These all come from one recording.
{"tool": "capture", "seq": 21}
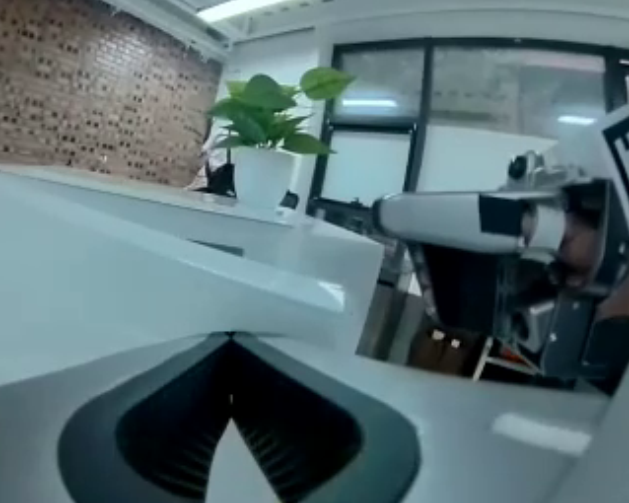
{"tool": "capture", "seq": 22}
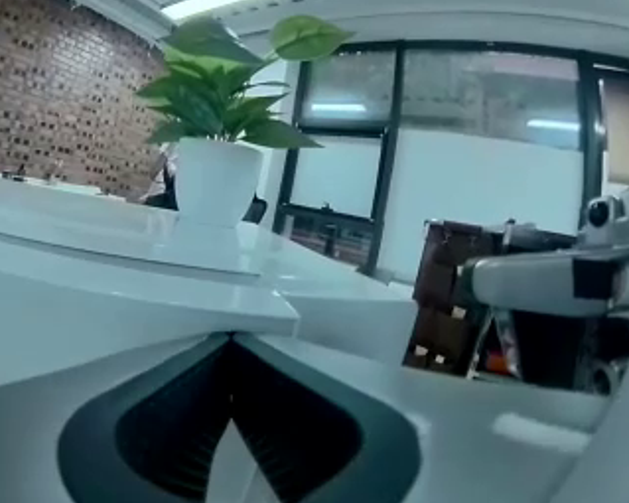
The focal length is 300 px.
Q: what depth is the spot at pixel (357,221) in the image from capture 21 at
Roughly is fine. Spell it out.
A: two hundred eighty centimetres
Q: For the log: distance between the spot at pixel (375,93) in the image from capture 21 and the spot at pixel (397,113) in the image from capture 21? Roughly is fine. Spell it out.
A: thirty centimetres
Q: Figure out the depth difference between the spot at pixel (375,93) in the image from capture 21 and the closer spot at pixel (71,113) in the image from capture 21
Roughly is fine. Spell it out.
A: eighty-eight centimetres
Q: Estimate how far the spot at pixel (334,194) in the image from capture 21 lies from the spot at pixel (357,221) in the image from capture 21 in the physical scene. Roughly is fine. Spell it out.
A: thirty-eight centimetres
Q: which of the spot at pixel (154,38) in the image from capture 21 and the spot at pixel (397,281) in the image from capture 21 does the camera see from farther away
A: the spot at pixel (154,38) in the image from capture 21
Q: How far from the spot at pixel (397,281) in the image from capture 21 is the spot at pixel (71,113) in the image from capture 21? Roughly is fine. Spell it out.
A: two hundred seventy-two centimetres
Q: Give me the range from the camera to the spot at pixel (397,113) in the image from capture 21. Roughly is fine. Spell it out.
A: two hundred fifty-nine centimetres
